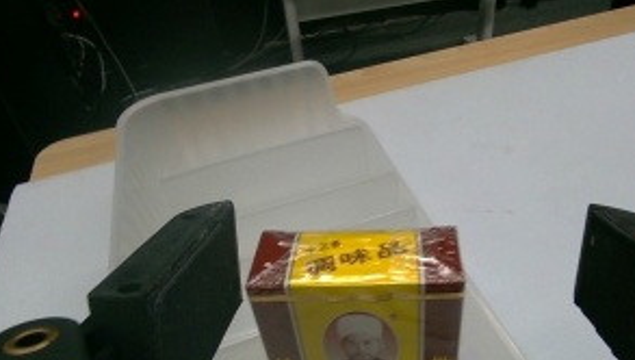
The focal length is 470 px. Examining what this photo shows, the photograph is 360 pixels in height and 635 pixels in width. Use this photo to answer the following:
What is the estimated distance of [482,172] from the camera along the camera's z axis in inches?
13.29

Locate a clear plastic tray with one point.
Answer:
(230, 148)

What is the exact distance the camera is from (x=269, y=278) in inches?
5.10

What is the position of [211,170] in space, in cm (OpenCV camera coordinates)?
(-6.0, -0.5, 28.0)

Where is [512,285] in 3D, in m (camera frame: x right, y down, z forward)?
(0.113, 0.061, 0.260)

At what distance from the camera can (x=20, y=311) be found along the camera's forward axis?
0.297 meters

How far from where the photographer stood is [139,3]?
1.548 meters

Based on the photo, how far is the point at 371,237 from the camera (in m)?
0.136

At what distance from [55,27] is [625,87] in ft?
5.247

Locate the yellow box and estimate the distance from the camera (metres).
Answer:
(358, 339), 0.136 metres

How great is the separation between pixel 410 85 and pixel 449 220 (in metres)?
0.210

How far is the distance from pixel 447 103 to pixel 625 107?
14.9 centimetres

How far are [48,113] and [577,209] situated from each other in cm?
131.0

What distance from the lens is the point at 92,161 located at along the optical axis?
1.464 feet

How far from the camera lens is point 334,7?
1.568 m

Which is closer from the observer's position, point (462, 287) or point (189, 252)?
point (189, 252)

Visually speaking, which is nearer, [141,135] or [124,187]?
[124,187]

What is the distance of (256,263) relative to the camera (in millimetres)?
135

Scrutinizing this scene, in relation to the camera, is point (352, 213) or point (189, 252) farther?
point (352, 213)
